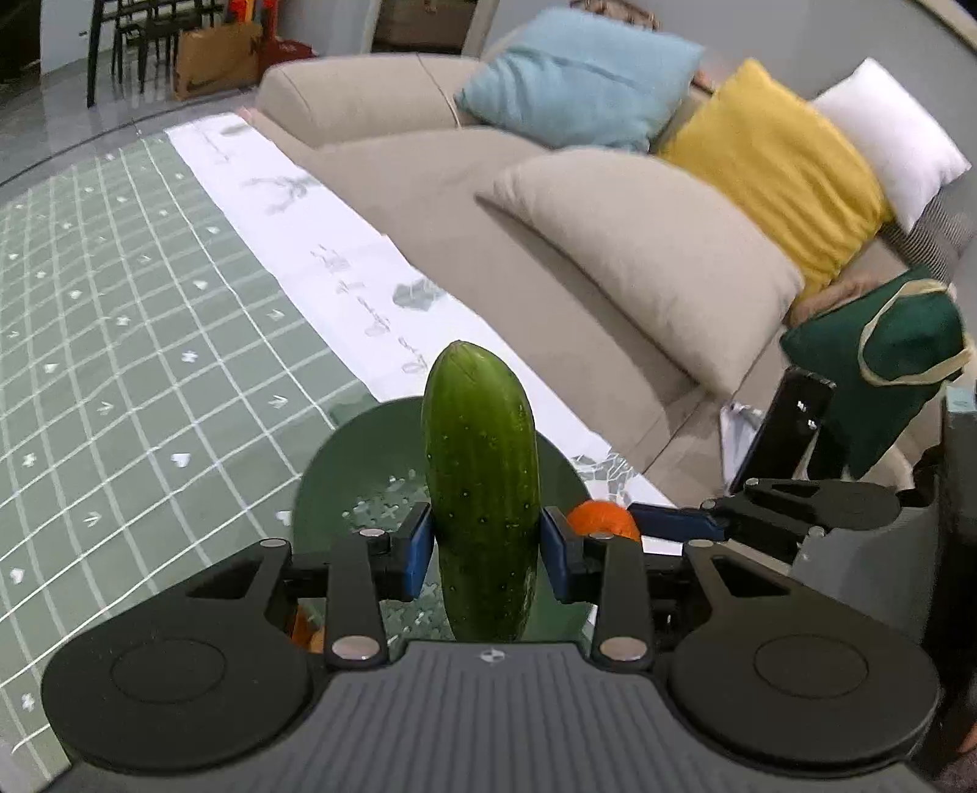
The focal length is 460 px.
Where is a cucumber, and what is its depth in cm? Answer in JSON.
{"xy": [476, 416], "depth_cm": 11.4}
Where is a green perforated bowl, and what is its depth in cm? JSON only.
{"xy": [364, 477], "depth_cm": 32.0}
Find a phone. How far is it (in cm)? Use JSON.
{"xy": [802, 398], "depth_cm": 38.4}
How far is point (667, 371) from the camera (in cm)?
53.9
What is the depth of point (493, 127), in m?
0.875
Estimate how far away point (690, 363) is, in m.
0.492
